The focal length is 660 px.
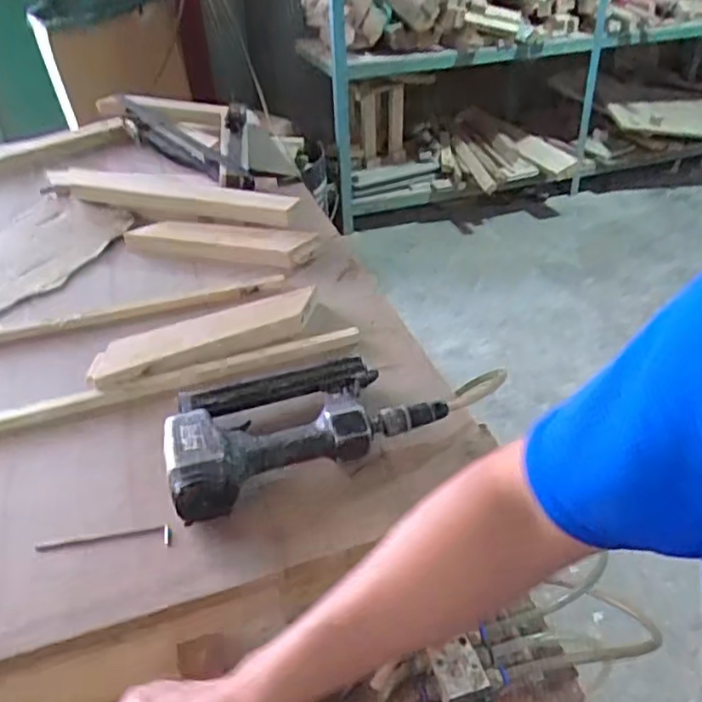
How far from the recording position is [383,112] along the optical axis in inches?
98.51

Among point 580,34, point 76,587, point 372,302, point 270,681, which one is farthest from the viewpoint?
point 580,34

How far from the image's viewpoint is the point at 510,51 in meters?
2.436

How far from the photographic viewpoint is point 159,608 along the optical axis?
543mm

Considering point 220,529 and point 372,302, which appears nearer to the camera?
point 220,529

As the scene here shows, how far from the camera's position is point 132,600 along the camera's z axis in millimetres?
552

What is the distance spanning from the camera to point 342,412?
25.29 inches

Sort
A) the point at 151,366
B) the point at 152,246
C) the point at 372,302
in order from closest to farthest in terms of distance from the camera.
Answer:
1. the point at 151,366
2. the point at 372,302
3. the point at 152,246

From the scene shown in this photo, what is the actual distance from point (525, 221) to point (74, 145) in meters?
1.964

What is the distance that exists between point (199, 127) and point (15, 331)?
2.346ft

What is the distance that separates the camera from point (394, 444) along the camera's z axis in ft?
2.191

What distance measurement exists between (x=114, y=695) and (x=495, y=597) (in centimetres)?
36.0

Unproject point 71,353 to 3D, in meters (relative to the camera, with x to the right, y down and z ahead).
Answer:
(-0.350, 0.004, 0.828)

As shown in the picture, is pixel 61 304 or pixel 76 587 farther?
pixel 61 304

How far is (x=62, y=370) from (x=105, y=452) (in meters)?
0.187

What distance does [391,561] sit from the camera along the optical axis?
1.391 ft

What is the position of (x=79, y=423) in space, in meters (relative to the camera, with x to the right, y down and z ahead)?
(-0.301, 0.080, 0.731)

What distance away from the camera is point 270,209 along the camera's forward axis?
40.07 inches

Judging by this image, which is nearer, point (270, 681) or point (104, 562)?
point (270, 681)

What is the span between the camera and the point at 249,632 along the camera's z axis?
23.22 inches

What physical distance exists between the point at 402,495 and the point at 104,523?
279mm

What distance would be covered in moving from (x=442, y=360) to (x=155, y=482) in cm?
144.1

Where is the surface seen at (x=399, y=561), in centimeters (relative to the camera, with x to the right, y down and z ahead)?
(3.1, 13.4, 42.0)
